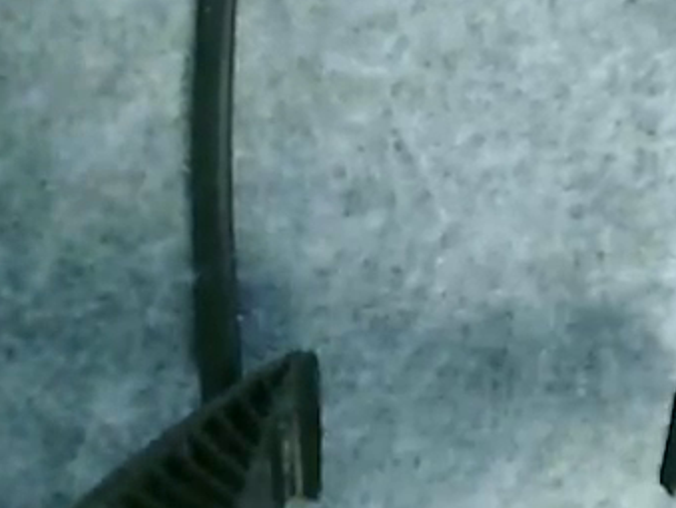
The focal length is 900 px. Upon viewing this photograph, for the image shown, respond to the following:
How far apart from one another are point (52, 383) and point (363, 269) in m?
0.044

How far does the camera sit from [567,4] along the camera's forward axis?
12.5cm

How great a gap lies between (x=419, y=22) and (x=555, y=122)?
24 millimetres

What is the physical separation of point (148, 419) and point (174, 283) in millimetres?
18

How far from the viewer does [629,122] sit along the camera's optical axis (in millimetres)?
126

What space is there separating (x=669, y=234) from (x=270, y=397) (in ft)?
0.202

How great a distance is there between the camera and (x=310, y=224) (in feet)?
0.408

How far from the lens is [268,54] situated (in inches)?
4.89

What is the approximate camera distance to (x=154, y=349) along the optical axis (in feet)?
0.405

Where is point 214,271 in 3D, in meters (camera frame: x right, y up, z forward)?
(-0.016, -0.002, 0.122)

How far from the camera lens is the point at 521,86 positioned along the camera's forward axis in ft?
0.411

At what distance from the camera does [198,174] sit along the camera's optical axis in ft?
0.401

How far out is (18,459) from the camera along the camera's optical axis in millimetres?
123

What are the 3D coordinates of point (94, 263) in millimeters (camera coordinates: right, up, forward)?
(-32, -1, 123)

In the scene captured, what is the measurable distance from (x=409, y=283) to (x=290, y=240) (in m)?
0.018

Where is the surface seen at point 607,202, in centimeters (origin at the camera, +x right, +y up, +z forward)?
(3.8, 0.7, 12.6)

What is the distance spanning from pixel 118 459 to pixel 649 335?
75mm

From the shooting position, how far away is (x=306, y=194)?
0.124m
